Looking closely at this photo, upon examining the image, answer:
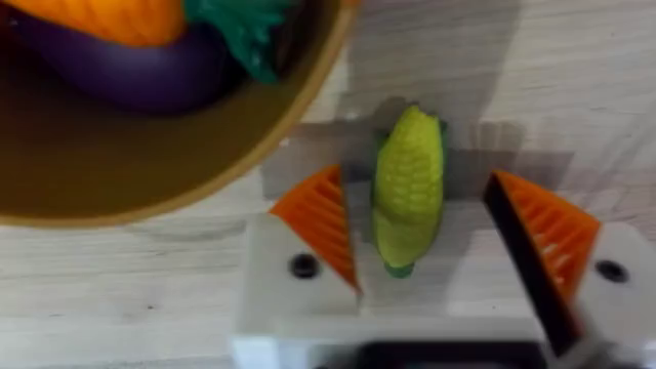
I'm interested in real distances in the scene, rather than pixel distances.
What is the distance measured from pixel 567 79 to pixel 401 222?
10.5 cm

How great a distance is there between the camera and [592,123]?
0.612ft

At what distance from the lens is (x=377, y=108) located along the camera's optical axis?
7.20 inches

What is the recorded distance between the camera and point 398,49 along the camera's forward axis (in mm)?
170

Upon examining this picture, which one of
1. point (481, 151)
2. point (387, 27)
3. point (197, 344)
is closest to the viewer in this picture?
point (387, 27)

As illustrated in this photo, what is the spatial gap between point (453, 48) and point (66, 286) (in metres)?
0.26

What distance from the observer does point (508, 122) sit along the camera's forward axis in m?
0.19

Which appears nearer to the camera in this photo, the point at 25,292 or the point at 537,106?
the point at 537,106

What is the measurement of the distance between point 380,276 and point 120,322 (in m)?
0.18

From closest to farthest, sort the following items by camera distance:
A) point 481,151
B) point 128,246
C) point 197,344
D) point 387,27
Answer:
point 387,27 < point 481,151 < point 128,246 < point 197,344

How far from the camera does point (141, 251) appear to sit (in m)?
0.22

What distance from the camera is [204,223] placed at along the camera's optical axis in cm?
21.4

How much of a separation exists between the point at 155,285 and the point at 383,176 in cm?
16.6

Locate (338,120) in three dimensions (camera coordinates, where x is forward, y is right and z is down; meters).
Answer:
(0.186, 0.007, -0.034)

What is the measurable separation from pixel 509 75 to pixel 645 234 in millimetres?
136

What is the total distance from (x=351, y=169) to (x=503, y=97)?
0.08 meters

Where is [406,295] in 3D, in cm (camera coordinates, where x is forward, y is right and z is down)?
(24.1, 5.2, 6.9)

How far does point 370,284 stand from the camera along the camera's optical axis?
0.776 ft

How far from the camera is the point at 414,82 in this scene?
6.97 inches

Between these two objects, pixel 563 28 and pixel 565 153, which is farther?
pixel 565 153

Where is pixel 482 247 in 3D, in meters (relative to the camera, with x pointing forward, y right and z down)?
(0.223, 0.094, 0.035)

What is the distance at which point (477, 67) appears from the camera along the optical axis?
174 millimetres

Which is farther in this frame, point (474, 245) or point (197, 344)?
point (197, 344)
